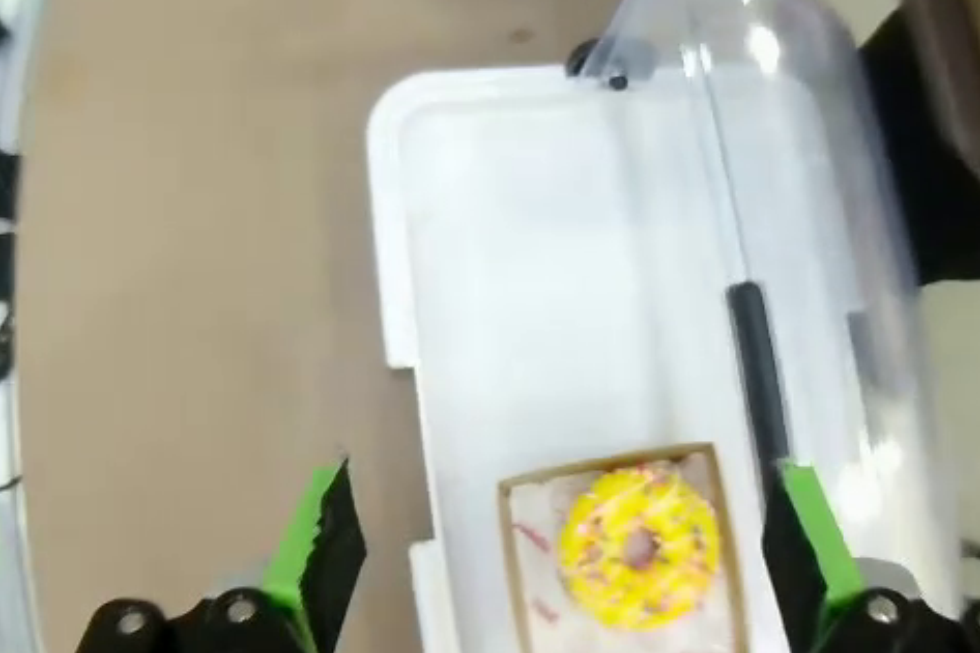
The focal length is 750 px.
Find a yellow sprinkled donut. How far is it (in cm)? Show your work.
Position in the image: (639, 544)
Edge pixels: (583, 606), (696, 493)
Size in the image = sqrt((696 - 583)**2 + (606 - 493)**2) = 160 px
True size ~ 9.0 cm
Distance = focal length * true size / size in the image = 750 * 9.0 / 160 = 42.2 cm
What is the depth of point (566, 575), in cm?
39.5
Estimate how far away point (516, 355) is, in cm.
44.3
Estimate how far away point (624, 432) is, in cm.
44.3
